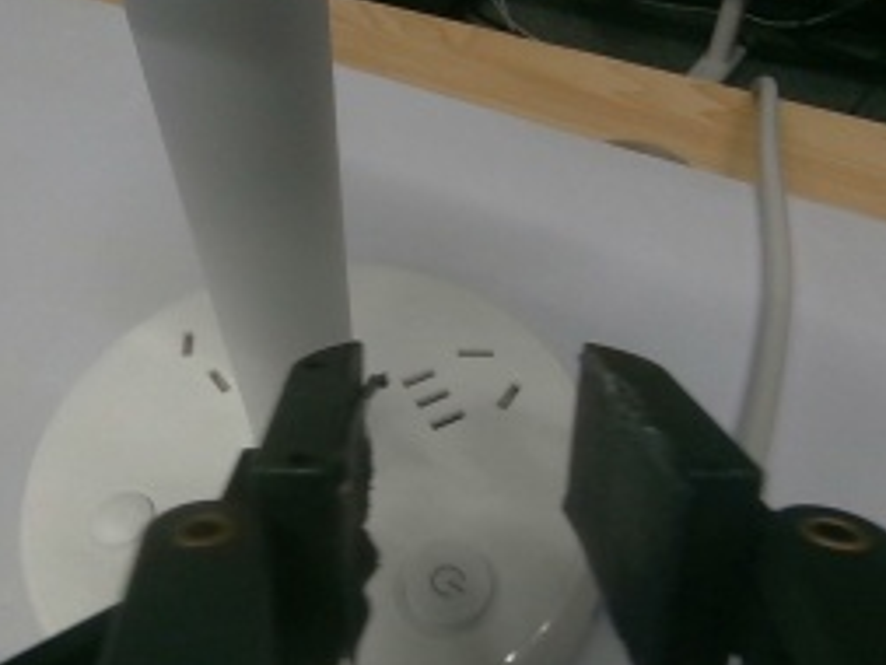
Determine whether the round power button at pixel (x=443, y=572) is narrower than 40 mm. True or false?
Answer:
True.
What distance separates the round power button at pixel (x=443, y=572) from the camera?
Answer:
About 0.135 m.
